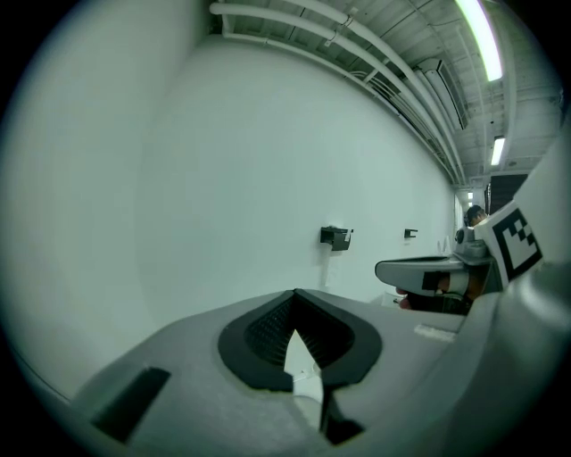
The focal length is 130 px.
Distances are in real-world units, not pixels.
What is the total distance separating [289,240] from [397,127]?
186.6 centimetres

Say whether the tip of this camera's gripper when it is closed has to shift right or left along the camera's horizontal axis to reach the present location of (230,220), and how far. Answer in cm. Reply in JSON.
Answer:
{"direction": "left", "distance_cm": 29.9}

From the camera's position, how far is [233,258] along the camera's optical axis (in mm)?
657

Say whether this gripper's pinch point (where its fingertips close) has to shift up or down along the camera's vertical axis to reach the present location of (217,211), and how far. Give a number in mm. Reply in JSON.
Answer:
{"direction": "up", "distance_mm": 132}

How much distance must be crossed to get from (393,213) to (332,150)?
2.770 feet

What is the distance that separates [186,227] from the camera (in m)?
0.57

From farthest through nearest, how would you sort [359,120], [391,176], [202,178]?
[391,176]
[359,120]
[202,178]

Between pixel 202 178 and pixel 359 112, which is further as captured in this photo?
pixel 359 112

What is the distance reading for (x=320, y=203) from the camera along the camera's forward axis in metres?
0.81

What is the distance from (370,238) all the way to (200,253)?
116.2 cm

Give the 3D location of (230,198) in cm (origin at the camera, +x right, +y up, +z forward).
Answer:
(-29.1, 14.2, 63.7)

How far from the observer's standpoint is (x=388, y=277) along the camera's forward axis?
0.428 ft

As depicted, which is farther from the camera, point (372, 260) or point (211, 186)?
point (372, 260)

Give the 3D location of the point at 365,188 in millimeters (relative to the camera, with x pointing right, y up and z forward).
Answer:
(585, 292, 931)

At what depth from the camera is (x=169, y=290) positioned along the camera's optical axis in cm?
54.6

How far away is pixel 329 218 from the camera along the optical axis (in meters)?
0.83

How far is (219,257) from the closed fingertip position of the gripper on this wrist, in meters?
0.64

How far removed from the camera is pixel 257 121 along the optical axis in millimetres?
648

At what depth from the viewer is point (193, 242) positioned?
1.927 ft

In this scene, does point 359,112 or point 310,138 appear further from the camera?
point 359,112

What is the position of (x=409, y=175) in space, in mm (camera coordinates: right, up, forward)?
(1387, 596, 1191)

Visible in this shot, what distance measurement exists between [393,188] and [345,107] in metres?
0.85

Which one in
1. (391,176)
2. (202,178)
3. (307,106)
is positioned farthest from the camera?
(391,176)

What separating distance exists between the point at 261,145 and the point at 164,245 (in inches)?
28.85

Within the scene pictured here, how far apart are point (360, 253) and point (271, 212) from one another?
739 mm

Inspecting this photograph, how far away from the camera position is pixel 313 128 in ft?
2.51

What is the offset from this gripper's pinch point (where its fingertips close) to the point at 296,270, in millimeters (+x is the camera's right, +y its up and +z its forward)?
(39, -203, 666)
